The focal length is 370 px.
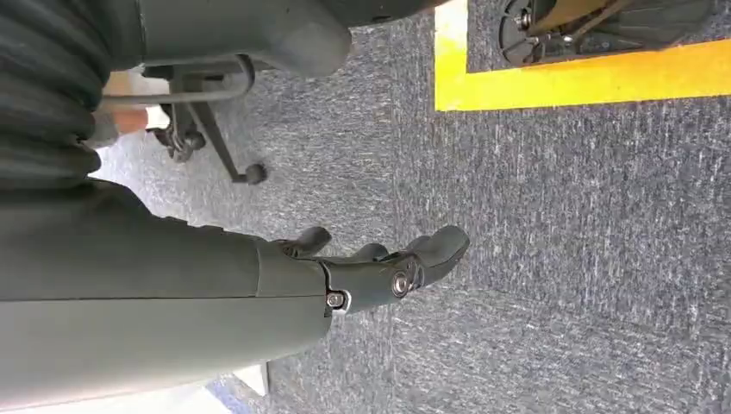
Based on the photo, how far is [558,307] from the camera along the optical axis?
0.559 meters

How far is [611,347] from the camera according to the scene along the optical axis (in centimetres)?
52.0

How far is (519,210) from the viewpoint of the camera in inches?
22.57

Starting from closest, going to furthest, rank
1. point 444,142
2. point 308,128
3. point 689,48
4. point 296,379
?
point 689,48
point 444,142
point 308,128
point 296,379

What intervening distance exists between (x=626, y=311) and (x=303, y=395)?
2.882 feet

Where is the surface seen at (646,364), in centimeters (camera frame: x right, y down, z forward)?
(37.7, 20.8, 49.6)

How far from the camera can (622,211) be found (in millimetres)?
483

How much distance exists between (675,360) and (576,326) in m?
0.115

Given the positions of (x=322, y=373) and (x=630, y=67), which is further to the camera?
(x=322, y=373)

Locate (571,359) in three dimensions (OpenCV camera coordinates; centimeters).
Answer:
(31.1, 22.6, 55.9)

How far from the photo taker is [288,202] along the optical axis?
0.968 m

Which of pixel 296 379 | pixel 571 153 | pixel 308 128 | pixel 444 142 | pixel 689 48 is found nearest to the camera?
pixel 689 48

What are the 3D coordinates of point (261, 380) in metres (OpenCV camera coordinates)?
(-0.345, 0.565, 1.225)

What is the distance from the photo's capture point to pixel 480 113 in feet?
1.930

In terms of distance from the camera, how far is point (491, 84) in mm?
570

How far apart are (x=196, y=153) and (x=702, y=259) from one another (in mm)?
1300

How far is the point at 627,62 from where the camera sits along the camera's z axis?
1.491 ft

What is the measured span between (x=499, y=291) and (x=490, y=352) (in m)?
0.116

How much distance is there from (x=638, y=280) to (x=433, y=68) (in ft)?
1.435

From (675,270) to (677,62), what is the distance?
0.813ft

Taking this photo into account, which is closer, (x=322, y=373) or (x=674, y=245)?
(x=674, y=245)

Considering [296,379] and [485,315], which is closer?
[485,315]

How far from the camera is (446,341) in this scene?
0.707 meters
